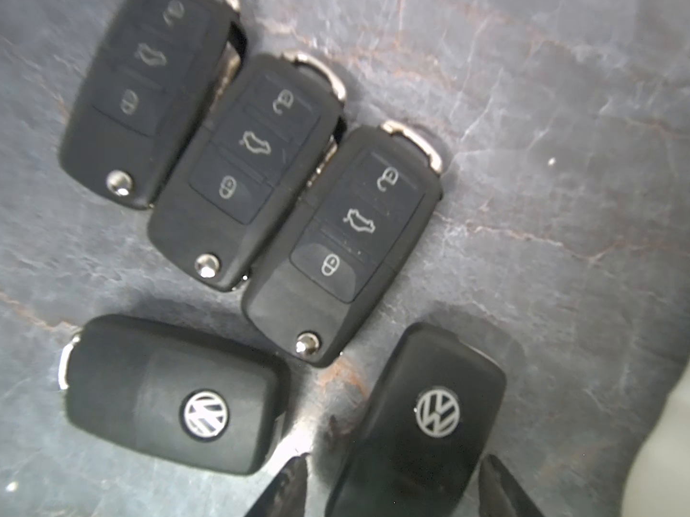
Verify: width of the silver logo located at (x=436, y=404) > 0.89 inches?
no

